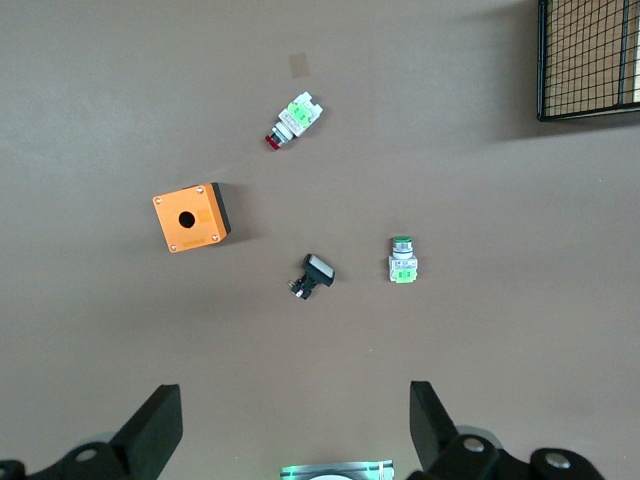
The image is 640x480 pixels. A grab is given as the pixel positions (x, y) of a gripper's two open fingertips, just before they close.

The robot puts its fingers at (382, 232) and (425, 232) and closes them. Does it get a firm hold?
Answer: No

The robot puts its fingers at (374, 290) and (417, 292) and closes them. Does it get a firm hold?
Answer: No

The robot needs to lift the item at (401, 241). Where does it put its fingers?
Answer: [[382, 257], [420, 258]]

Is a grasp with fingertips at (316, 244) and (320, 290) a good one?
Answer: No

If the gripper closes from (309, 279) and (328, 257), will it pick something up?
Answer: Yes

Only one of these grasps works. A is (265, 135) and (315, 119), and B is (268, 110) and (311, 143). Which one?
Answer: B

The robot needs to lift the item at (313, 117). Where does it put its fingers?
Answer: [[278, 107], [307, 138]]

